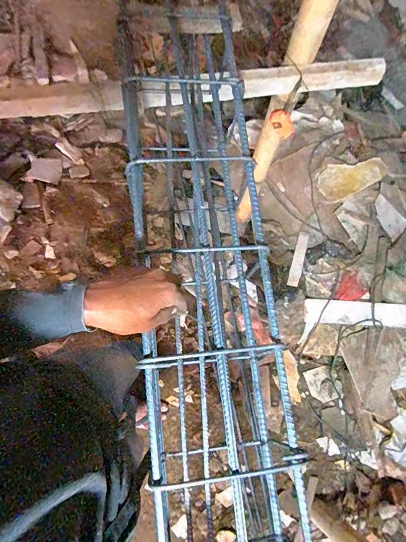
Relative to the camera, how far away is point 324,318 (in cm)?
134.4

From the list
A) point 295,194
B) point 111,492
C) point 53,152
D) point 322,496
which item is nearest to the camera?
point 111,492

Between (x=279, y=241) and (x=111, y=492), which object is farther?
(x=279, y=241)

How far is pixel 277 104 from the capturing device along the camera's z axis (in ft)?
3.026

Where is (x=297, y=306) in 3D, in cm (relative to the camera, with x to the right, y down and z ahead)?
(40.1, 15.5, 135.5)

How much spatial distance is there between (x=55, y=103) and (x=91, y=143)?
3.329ft

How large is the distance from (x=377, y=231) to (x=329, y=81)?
2.777ft

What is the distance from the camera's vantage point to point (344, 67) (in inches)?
31.89

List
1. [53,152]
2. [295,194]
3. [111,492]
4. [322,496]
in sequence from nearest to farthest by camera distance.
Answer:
[111,492]
[322,496]
[295,194]
[53,152]

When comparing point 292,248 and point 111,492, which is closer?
point 111,492

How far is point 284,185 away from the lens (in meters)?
1.480

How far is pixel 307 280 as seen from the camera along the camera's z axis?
1399 millimetres

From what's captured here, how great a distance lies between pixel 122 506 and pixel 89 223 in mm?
1287

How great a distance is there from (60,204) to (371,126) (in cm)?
149.6

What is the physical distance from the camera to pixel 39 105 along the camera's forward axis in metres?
0.728

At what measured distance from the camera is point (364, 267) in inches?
55.72

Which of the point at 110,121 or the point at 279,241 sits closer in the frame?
the point at 279,241

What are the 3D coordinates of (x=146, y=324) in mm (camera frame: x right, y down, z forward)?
(-67, 64, 382)

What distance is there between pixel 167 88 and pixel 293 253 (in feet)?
2.897

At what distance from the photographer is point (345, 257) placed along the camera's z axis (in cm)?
140.1

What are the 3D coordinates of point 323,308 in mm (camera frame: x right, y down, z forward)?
(507, 162, 1352)

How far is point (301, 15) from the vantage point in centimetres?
70.5

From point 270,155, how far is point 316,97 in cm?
81.1
